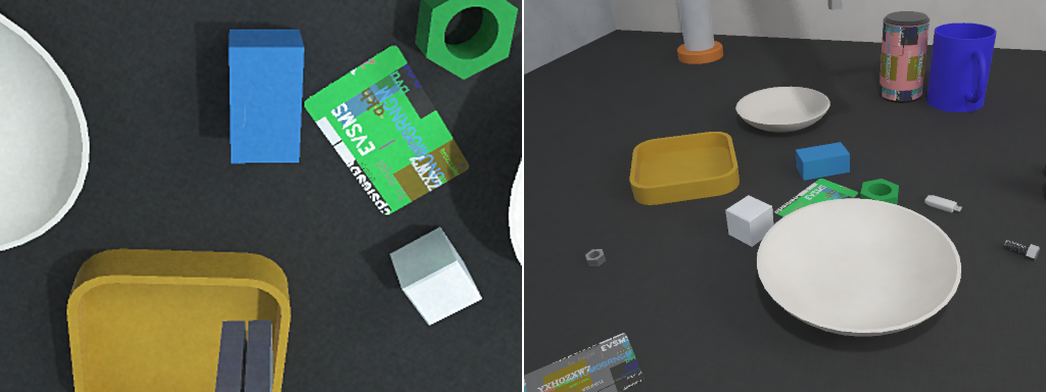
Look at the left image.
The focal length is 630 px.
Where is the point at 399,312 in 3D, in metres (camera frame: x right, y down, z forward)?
(0.087, 0.072, 0.392)

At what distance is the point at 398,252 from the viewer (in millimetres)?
361

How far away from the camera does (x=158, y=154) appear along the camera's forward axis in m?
0.325

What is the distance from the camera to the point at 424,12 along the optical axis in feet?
0.920

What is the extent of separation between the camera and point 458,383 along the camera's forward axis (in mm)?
429

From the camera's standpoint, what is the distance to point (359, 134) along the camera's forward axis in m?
0.322

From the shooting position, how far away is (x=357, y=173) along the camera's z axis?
1.099ft

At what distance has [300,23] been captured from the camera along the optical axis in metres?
0.290

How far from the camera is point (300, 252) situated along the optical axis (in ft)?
1.192

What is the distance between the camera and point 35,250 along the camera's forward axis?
35.5 centimetres
